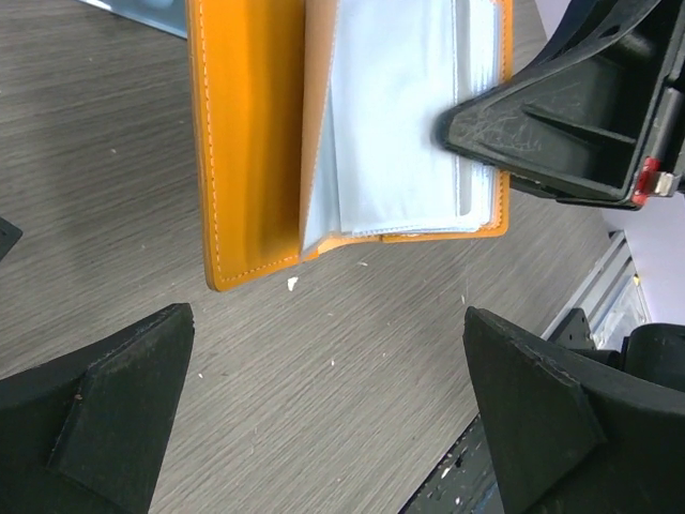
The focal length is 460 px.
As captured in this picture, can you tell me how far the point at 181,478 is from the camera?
24.5cm

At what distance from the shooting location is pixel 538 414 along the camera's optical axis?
0.312ft

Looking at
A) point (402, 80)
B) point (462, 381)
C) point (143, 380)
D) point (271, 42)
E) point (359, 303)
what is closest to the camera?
point (143, 380)

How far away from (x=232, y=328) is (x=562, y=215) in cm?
45.8

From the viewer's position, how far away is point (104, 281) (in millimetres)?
233

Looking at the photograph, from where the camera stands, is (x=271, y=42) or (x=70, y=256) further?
(x=70, y=256)

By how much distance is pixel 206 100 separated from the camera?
117mm

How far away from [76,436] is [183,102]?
23.3 cm

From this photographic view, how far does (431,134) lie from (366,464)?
24.4cm

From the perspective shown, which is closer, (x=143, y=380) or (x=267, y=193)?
(x=143, y=380)

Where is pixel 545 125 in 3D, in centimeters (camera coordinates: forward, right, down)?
(19.0, 8.3, -5.4)

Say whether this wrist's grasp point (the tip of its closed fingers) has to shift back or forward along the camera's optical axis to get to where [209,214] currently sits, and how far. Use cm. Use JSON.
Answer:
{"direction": "back", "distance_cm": 2.7}

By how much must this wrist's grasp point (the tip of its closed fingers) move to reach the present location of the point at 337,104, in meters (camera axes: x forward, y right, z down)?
(0.020, 0.004, -0.075)

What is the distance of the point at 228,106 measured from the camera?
12.2 centimetres

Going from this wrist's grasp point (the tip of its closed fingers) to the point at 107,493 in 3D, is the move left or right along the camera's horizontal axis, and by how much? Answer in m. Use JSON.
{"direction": "left", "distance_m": 0.042}

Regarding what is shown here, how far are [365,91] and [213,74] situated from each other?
71 millimetres

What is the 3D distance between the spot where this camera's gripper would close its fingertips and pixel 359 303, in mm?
194

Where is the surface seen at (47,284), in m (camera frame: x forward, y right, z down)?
(0.217, -0.141, 0.013)

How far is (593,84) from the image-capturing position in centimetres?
19.2

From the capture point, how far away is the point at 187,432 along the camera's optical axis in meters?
0.25

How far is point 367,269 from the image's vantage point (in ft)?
1.15

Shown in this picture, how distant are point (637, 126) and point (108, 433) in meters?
0.21

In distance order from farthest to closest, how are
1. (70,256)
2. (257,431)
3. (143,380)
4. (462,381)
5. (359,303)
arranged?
(462,381), (359,303), (257,431), (70,256), (143,380)

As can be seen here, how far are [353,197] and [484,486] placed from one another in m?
0.34

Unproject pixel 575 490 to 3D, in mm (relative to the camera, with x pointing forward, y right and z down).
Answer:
(81, 41, 41)

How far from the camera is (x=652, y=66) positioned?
18.6cm
